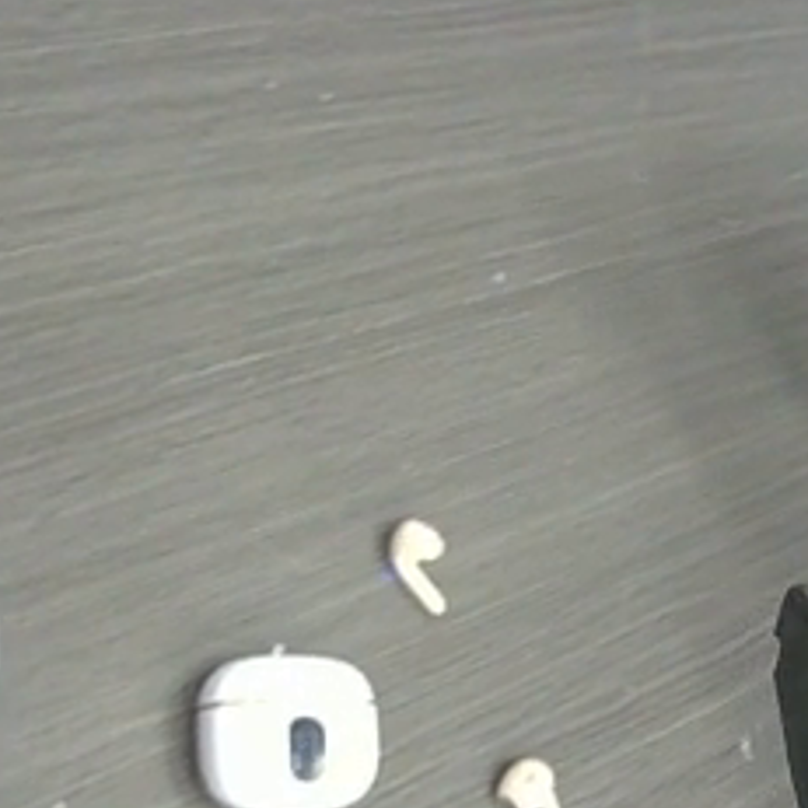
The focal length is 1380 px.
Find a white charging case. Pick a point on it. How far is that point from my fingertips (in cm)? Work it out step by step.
Where the fingertips would meet: at (381, 623), depth ≈ 14.9 cm
White charging case: at (288, 718), depth ≈ 38.4 cm
Ahead = object depth - fingertip depth = 38.4 - 14.9 = 23.5 cm
Right of the fingertips ≈ -3.1 cm
Down from the fingertips ≈ 5.5 cm
Distance = √(ahead² + right² + down²) = √(23.5² + (-3.1)² + 5.5²) = 24.3 cm
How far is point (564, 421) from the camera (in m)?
0.502
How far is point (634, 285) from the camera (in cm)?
54.2
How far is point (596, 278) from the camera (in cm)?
53.3
